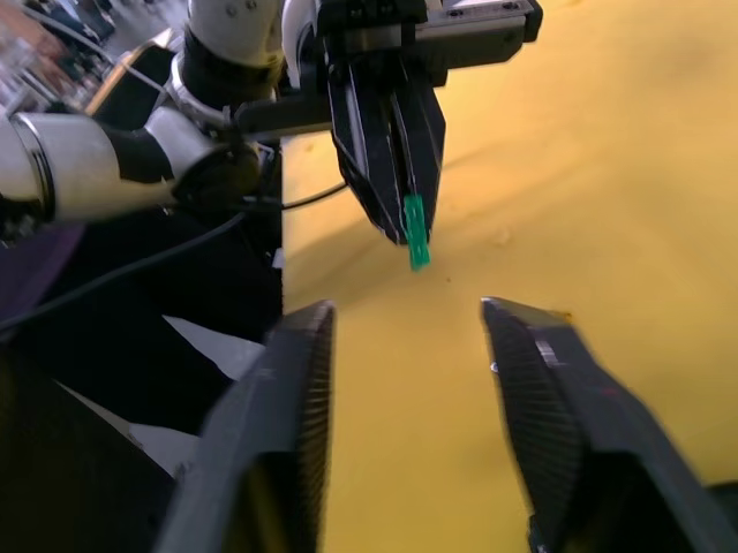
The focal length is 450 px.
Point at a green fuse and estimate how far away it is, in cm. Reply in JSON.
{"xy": [413, 202], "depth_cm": 12.1}
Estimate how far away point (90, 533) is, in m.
0.225
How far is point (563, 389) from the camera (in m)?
0.064
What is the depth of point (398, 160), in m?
0.140
